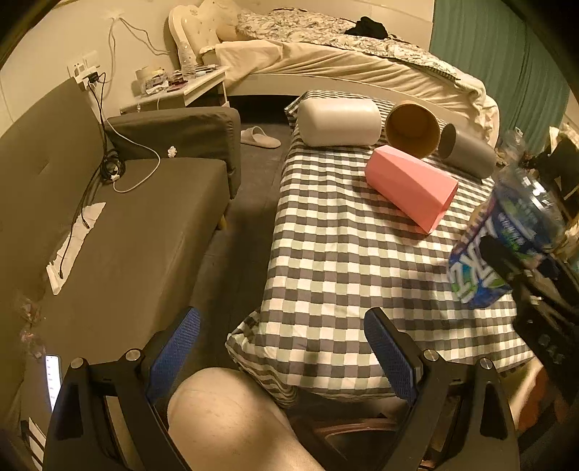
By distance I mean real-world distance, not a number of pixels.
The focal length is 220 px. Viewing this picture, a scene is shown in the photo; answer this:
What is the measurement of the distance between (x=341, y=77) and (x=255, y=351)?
4.331 ft

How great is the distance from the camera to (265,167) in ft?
3.449

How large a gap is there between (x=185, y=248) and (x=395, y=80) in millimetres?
1313

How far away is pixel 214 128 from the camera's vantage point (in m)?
0.561

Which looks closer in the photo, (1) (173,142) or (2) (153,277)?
(2) (153,277)

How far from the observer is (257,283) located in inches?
28.41

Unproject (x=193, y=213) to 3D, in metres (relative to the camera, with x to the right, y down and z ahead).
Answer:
(-0.215, -0.086, 0.513)

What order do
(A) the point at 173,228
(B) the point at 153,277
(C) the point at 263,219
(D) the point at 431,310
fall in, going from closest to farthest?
(D) the point at 431,310
(B) the point at 153,277
(A) the point at 173,228
(C) the point at 263,219

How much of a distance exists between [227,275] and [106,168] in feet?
1.944

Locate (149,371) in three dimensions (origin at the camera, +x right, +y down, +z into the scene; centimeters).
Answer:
(-4.6, 4.3, 5.9)

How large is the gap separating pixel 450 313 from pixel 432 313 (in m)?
0.023

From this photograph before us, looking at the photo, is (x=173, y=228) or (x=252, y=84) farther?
(x=252, y=84)

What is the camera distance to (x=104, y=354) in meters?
0.312

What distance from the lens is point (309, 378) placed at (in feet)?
0.451

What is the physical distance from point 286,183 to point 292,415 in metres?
0.586

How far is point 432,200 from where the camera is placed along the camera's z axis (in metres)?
0.163

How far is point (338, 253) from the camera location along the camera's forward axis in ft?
0.622

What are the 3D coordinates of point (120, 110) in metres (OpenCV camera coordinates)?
(-0.760, -0.650, 0.689)

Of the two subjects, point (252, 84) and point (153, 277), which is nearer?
point (153, 277)

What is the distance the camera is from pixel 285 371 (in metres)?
0.141

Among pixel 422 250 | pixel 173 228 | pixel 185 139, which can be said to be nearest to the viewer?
pixel 422 250

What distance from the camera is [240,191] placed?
954mm

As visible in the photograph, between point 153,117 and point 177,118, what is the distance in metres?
0.104
